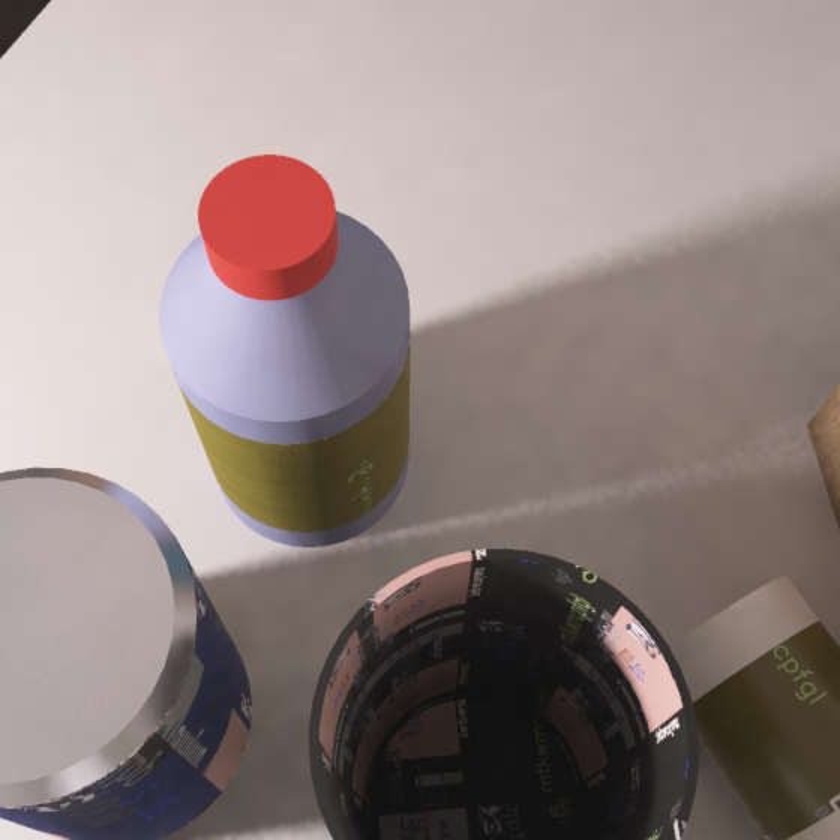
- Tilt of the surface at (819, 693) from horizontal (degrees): 8°
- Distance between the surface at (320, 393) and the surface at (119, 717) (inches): 3.4 inches
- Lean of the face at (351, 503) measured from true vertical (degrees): 0°
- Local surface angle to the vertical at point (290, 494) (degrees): 0°
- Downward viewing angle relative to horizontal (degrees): 66°
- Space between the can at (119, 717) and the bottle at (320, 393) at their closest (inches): 1.2 inches
